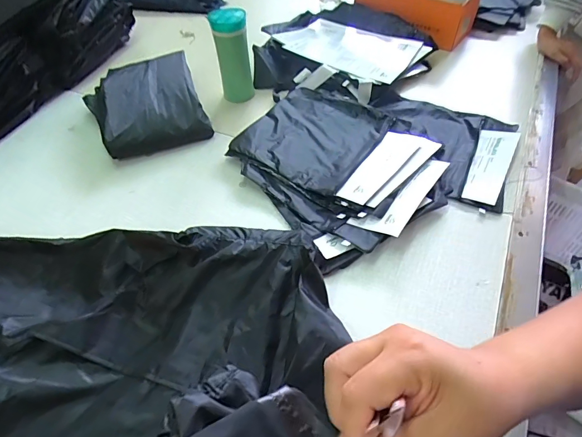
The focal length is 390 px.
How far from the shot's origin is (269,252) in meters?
0.565

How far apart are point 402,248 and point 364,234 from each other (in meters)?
0.063

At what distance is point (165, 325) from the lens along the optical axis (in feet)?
1.730

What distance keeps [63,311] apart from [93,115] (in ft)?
1.651

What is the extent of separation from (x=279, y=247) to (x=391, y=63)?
849mm

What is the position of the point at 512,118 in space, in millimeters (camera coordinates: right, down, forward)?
(713, -322, 1247)

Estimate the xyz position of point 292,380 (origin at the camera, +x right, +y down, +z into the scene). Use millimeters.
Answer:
(2, 190, 453)

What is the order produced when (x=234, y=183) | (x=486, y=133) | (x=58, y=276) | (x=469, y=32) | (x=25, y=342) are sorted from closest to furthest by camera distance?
(x=25, y=342) → (x=58, y=276) → (x=234, y=183) → (x=486, y=133) → (x=469, y=32)

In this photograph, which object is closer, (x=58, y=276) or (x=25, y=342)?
(x=25, y=342)

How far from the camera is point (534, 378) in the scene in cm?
23.3

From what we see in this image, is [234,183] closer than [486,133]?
Yes

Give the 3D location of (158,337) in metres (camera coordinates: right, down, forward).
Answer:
(-0.179, 0.160, 0.522)

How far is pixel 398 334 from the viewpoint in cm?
22.4

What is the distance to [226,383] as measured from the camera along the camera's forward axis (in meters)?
0.232

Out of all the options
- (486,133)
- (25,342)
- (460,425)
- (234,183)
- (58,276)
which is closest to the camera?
(460,425)

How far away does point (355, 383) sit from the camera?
20.5 cm

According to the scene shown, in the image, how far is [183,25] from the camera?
1135 millimetres

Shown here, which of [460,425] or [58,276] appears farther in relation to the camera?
[58,276]

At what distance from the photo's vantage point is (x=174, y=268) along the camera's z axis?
22.11 inches

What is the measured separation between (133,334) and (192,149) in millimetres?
405

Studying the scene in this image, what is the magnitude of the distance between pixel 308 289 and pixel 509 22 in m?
1.192

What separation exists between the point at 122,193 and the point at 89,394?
1.234 feet

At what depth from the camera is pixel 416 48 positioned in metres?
1.075
